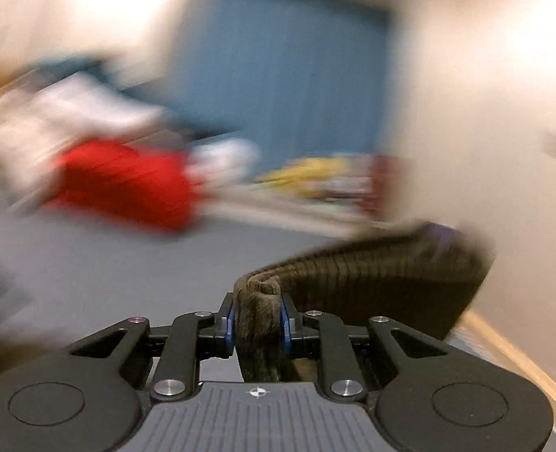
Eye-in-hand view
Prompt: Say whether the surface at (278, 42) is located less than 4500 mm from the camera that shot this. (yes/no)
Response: yes

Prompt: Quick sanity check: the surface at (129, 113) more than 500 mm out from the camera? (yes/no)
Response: yes

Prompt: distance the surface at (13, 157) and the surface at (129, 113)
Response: about 538 mm

